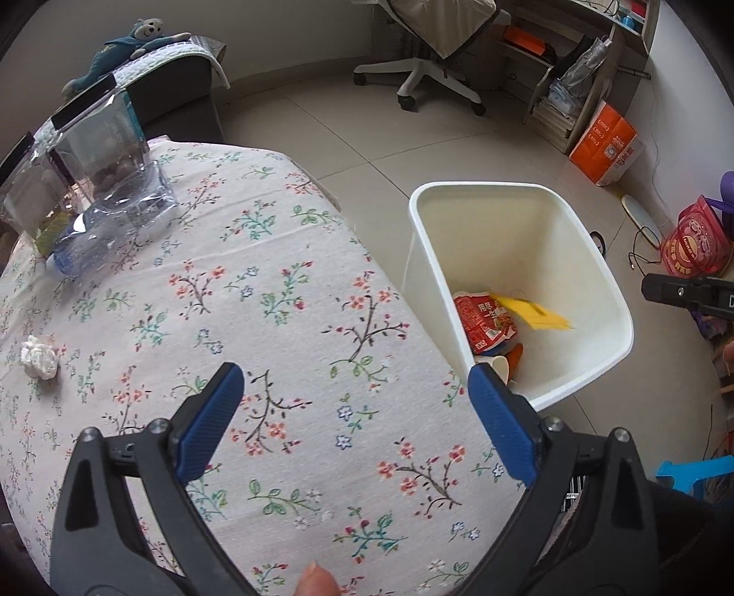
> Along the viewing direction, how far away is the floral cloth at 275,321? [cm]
Roughly 18.8 centimeters
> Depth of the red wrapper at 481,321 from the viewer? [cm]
Roughly 34.2 centimeters
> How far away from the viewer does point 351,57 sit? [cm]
Roughly 103.6 centimeters
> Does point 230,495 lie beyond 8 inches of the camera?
No
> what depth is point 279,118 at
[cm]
Roughly 83.2 centimeters
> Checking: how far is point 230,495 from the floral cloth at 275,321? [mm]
Roughly 124 millimeters
